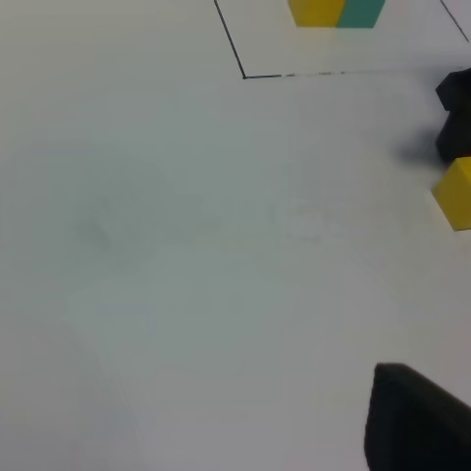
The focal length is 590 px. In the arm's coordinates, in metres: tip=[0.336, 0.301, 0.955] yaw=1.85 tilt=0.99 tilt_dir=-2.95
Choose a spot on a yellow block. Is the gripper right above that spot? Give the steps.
Yellow block: at (452, 193)
Spot straight below the gripper: below the image
Error right in the image ≈ 0.238 m
Error up in the image ≈ 0.222 m
Image right, in the arm's axes = (cos(yaw), sin(yaw)) = (cos(1.85), sin(1.85)) = (-0.276, 0.961)
Image up, in the arm's axes = (-sin(yaw), cos(yaw)) = (-0.961, -0.276)
Move = error right × image right + error up × image up = 0.238 × (-0.276, 0.961) + 0.222 × (-0.961, -0.276) = (-0.279, 0.167) m
Goal = tip + move = (0.336, 0.301) + (-0.279, 0.167) = (0.057, 0.468) m
Length of the move = √((-0.279)² + 0.167²) = 0.325 m
Lined up (within 0.02 m)? 0.325 ≥ 0.02, so no
